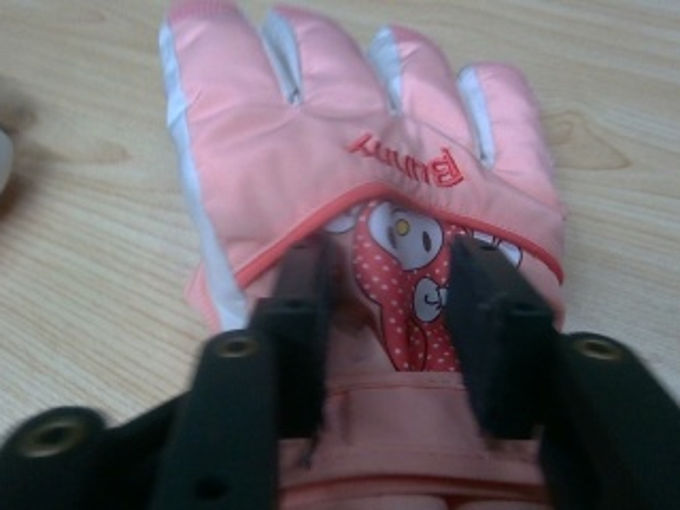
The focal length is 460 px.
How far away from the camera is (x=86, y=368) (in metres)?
0.134

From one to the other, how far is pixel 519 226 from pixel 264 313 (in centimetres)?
7.2

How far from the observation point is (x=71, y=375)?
13.3cm

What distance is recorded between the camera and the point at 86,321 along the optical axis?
141mm

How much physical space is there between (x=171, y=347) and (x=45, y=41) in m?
0.172

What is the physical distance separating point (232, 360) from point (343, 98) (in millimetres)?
77

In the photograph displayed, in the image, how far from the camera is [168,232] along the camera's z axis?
154mm

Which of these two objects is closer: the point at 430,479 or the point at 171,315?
the point at 430,479

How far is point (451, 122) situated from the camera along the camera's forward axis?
130 millimetres

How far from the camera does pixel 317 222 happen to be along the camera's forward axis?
9.8 centimetres

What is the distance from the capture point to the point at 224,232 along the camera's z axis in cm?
9.9

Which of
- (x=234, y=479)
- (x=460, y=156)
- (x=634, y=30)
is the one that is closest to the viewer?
(x=234, y=479)

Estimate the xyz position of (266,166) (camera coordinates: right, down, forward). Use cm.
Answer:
(-1.6, -1.9, 10.2)

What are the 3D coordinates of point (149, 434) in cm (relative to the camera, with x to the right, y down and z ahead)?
(-2.6, 2.5, 6.3)

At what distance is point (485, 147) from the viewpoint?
13.5 cm

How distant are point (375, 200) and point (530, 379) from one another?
0.047m

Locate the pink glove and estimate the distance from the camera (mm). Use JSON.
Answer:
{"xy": [362, 202], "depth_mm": 99}

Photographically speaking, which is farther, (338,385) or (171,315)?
(171,315)
